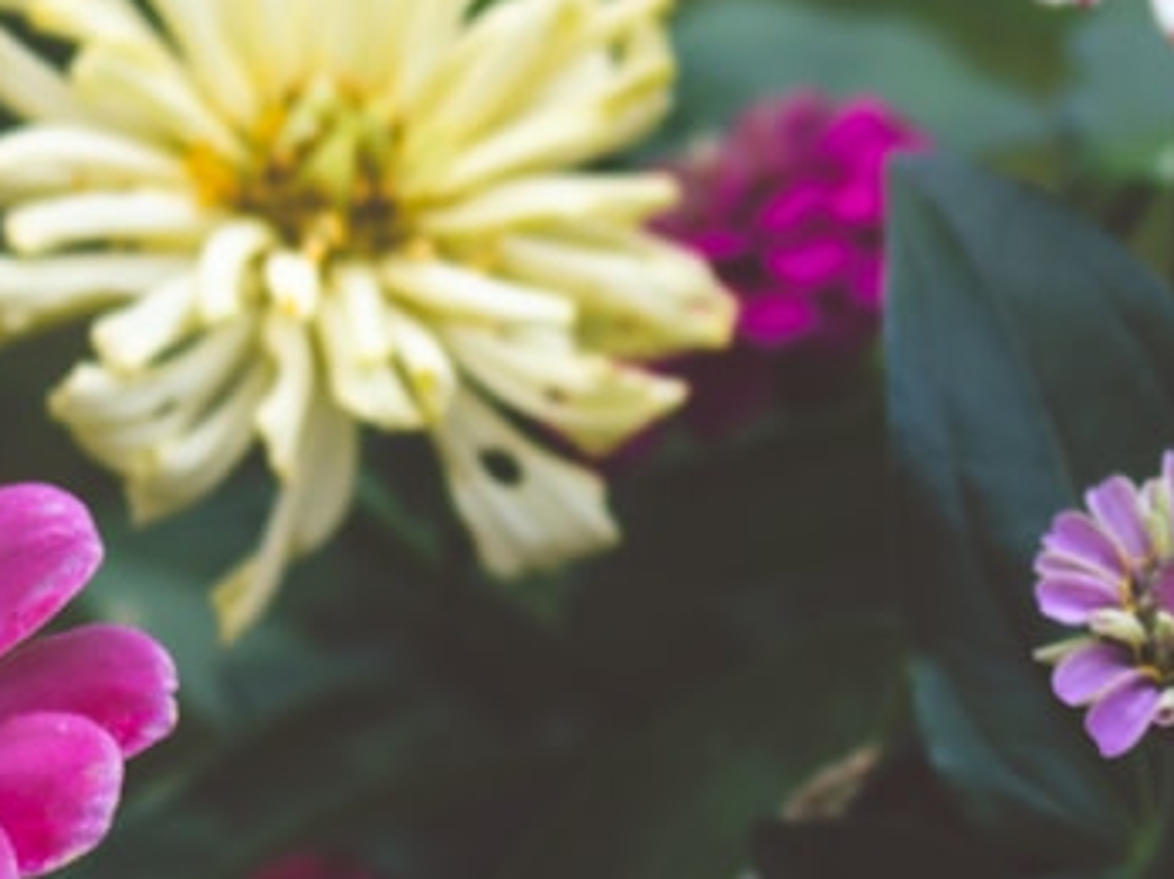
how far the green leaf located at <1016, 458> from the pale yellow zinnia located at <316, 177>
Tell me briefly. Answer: approx 62 mm
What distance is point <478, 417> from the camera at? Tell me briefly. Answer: Its depth is about 386 mm.
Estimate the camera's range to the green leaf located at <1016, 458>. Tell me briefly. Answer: About 383 mm.
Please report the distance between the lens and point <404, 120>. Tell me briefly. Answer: About 397 mm from the camera.
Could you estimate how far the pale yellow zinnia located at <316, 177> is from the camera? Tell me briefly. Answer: Looks like 395 mm.
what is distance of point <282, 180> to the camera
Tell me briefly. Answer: Estimated at 394 mm.
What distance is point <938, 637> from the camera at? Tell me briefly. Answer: Point <938, 637> sits about 379 mm away.
